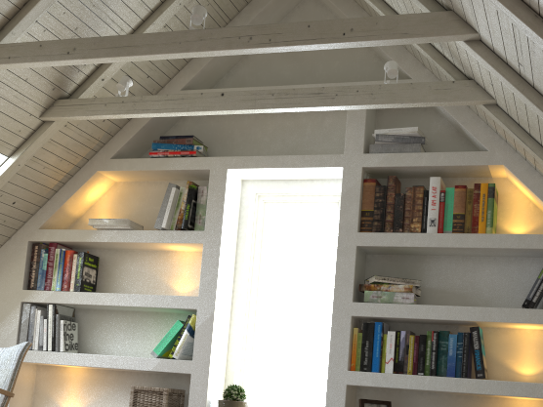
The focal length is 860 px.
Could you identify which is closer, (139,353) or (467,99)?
(467,99)

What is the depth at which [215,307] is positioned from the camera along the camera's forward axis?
4210 millimetres

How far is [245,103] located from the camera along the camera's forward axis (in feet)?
12.5

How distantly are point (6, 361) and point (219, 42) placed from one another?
4.98ft

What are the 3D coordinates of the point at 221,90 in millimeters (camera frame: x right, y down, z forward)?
(-255, -569, 4492)

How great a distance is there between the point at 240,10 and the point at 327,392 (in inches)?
79.0

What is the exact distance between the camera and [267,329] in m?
4.47

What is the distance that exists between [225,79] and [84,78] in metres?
0.85

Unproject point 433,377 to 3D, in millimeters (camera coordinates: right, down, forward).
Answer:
(723, 775, 3766)

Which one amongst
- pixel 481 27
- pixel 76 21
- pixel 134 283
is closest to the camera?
pixel 481 27

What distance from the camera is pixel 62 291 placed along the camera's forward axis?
14.8ft

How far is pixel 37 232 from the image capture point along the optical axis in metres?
4.67

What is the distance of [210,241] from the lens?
4305mm

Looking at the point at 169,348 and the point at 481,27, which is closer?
the point at 481,27

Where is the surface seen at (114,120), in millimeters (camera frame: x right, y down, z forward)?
(-811, -422, 4554)

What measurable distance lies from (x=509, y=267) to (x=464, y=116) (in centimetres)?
73

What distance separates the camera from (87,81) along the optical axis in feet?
13.7

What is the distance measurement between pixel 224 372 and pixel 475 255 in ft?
4.51

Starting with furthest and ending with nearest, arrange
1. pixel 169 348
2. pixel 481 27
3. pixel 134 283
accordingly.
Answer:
pixel 134 283
pixel 169 348
pixel 481 27

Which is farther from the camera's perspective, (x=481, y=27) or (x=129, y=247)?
(x=129, y=247)

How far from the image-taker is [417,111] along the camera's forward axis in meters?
4.32

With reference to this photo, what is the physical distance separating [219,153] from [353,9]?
3.29 feet

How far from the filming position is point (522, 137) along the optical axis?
3415mm
